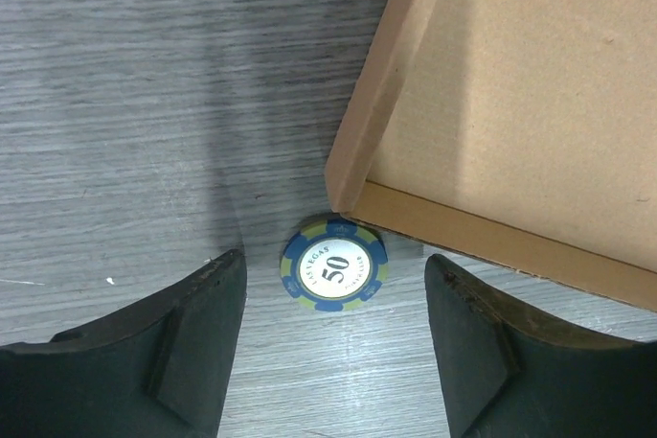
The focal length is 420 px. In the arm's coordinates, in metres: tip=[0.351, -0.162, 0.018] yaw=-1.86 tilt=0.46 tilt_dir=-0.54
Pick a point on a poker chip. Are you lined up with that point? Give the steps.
Poker chip: at (333, 265)
Where the gripper would land: (333, 256)
Error right in the image ≈ 0.000 m
Error up in the image ≈ -0.003 m
Image right, in the arm's axes = (cos(yaw), sin(yaw)) = (cos(-1.86), sin(-1.86)) = (-0.285, -0.958)
Image up, in the arm's axes = (-sin(yaw), cos(yaw)) = (0.958, -0.285)
Move = error right × image right + error up × image up = 0.000 × (-0.285, -0.958) + (-0.003) × (0.958, -0.285) = (-0.003, 0.001) m
New position = tip + move = (0.351, -0.162) + (-0.003, 0.001) = (0.348, -0.161) m
Distance to move = √((-0.003)² + 0.001²) = 0.003 m
Lined up (within 0.02 m)? 0.003 < 0.02, so yes
